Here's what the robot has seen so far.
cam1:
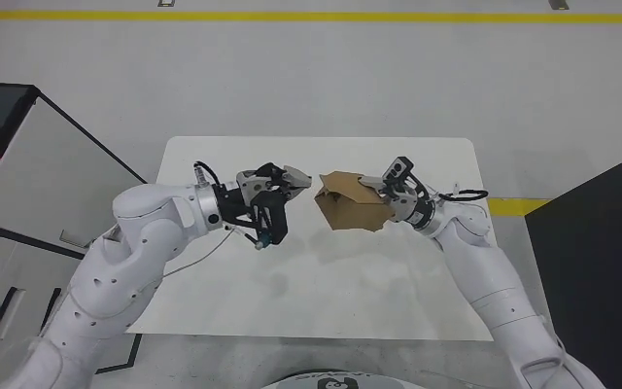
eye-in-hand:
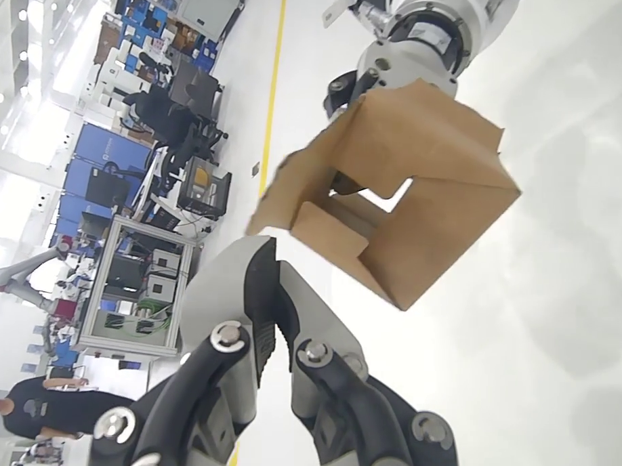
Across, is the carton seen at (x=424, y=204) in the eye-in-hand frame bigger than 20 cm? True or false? False
